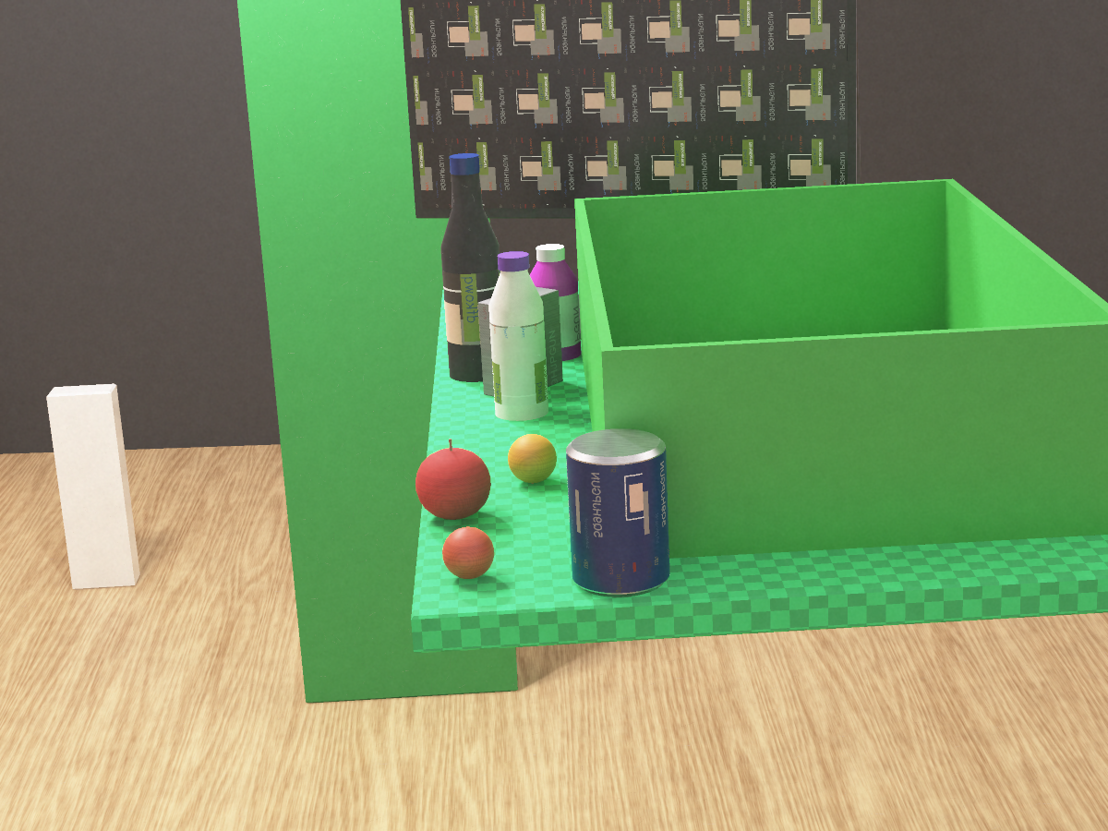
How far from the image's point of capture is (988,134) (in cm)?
429.0

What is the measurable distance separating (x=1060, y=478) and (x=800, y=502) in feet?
0.66

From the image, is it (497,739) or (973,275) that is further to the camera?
(497,739)

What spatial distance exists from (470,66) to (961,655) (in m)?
1.62

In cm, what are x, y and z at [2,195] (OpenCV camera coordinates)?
(-129.3, -51.6, 442.2)

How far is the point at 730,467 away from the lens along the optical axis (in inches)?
56.97

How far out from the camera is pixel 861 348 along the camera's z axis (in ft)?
4.66

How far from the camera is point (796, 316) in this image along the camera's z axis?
202.4 cm

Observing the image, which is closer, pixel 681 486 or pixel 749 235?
pixel 681 486

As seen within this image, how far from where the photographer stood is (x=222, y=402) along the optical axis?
4556 mm

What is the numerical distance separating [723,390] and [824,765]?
1.62 meters

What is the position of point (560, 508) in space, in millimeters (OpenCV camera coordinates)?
(6, 78, 1587)

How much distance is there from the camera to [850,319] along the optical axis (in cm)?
202.6

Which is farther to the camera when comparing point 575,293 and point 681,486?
point 575,293

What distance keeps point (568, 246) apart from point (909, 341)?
9.893 ft

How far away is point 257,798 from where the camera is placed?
2.91 m

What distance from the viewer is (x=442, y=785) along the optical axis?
9.571 feet
